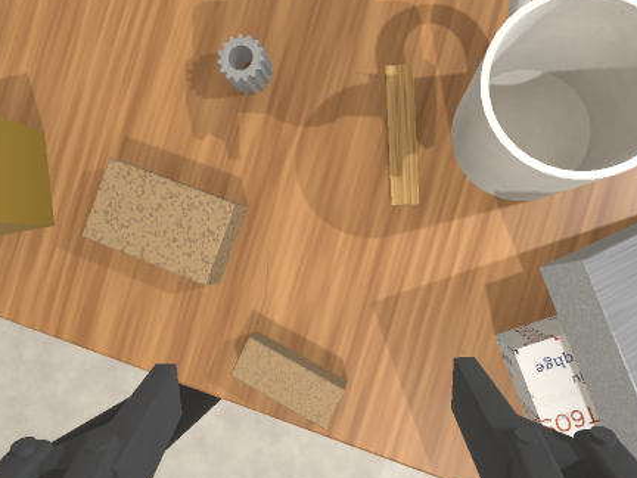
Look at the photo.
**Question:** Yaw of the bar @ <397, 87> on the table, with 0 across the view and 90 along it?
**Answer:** 88°

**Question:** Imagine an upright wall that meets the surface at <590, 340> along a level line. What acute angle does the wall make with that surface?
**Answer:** 32°

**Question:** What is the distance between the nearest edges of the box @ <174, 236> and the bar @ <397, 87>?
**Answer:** 3 inches

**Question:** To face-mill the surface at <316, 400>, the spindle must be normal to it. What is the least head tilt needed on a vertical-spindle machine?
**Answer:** 0°

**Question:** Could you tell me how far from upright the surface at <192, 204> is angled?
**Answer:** 90°

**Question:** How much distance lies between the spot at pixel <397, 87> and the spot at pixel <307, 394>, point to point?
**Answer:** 7 inches

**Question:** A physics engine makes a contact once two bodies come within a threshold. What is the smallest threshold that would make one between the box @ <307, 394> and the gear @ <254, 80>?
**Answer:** 5 inches

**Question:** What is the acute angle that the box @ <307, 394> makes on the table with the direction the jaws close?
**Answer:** 28°

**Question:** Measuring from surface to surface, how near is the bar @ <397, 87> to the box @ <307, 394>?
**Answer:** 4 inches

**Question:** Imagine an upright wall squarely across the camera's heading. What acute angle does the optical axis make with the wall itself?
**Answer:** 8°

